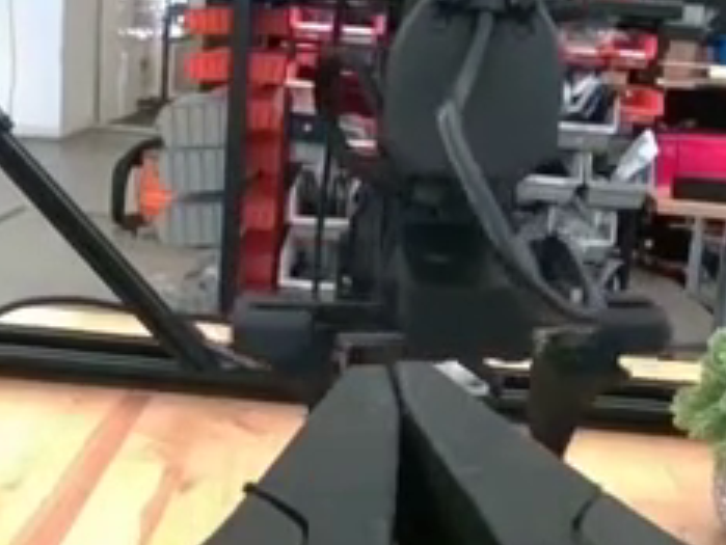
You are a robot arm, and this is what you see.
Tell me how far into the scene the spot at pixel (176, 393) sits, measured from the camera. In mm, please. 780 millimetres.
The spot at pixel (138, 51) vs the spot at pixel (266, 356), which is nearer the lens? That's the spot at pixel (266, 356).
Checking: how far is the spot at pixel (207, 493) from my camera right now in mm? Looks like 626 millimetres.
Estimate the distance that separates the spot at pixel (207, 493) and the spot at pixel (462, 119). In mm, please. Best guess: 366 millimetres.
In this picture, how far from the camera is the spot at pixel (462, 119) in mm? Roughly 340 millimetres.
